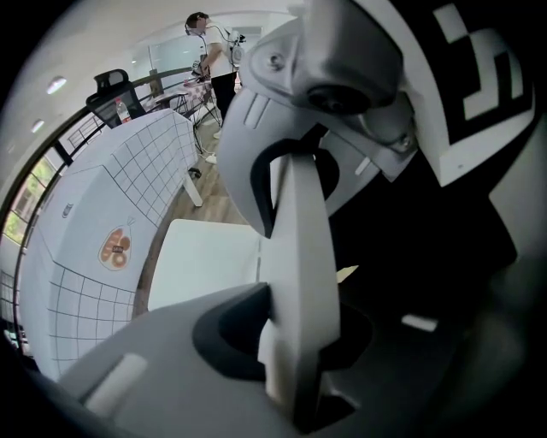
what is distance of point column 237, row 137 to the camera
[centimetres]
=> I'd say 5.5 centimeters.
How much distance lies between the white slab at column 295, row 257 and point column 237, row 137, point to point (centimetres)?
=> 6.9 centimeters
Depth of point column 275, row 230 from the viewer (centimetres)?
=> It's 10.3 centimeters away.
